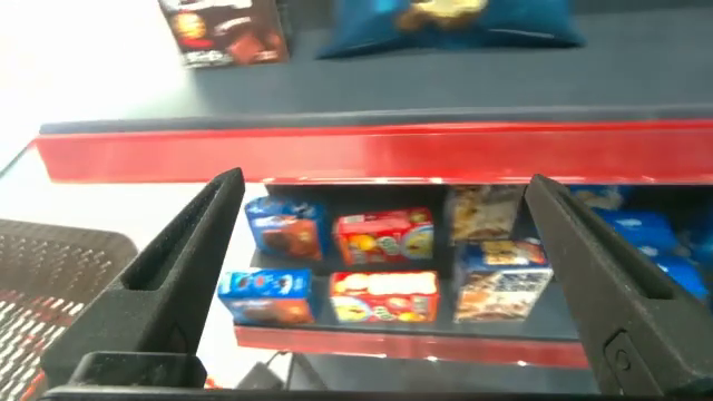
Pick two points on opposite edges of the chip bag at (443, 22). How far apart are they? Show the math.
Real size ≈ 17.0 cm
Edges: (334, 28), (569, 17)
Apparent size = √((569 - 334)² + (28 - 17)²) = 235 px
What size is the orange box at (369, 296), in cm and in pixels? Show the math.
Real size ≈ 15.7 cm
Edges: (330, 296), (438, 296)
Apparent size = 438 - 330 = 108 px
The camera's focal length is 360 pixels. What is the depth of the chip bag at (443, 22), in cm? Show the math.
Depth = focal length · real size / apparent size = 360 · 17.0 / 235 = 26.0 cm
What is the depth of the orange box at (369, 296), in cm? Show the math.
Depth = focal length · real size / apparent size = 360 · 15.7 / 108 = 52.3 cm
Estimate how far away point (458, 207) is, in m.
0.586
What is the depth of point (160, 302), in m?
0.075
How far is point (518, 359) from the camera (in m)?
0.577
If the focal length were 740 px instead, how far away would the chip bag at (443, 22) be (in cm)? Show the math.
Depth = focal length · real size / apparent size = 740 · 17.0 / 235 = 53.5 cm
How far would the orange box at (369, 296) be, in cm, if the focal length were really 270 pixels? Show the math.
Depth = focal length · real size / apparent size = 270 · 15.7 / 108 = 39.2 cm
